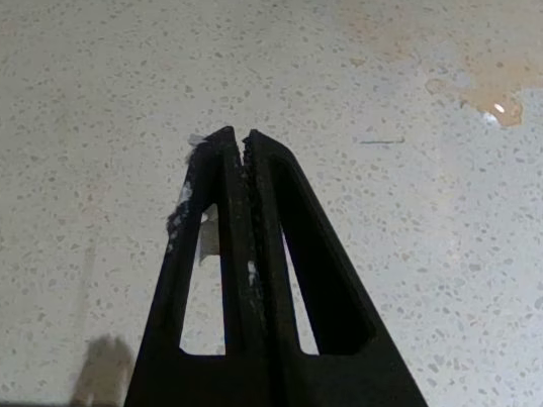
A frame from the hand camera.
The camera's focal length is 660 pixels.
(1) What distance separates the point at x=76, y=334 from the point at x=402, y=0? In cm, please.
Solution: 29.9 centimetres
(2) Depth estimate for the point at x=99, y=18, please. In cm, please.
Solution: 41.0 centimetres
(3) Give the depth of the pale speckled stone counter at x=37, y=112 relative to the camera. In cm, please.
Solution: 36.9 centimetres
